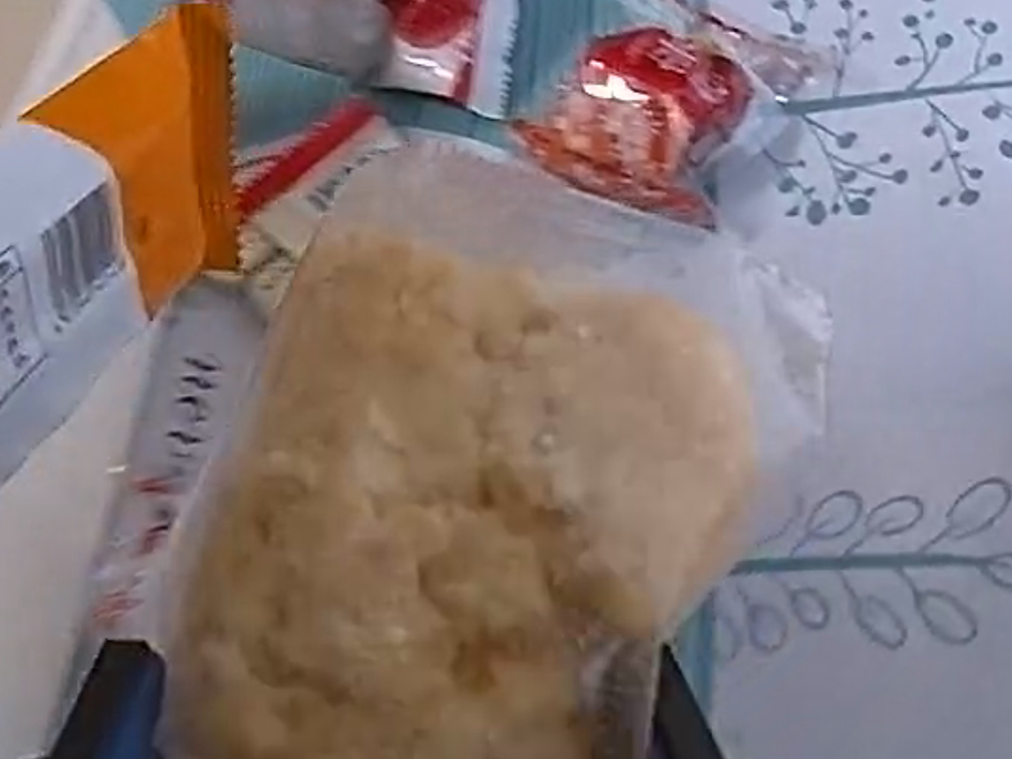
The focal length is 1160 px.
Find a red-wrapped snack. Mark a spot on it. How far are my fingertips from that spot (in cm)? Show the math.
Where the fingertips would meet: pixel (394, 686), depth ≈ 12.9 cm
Red-wrapped snack: pixel (667, 93), depth ≈ 27.4 cm
Forward = object depth − fingertip depth = 27.4 − 12.9 = 14.5 cm
Right of the fingertips ≈ 6.9 cm
Down from the fingertips ≈ -10.4 cm
Total distance = √(forward² + right² + down²) = √(14.5² + 6.9² + (-10.4)²) = 19.1 cm
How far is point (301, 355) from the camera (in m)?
0.128
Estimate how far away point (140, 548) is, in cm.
29.7
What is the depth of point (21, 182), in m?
0.163
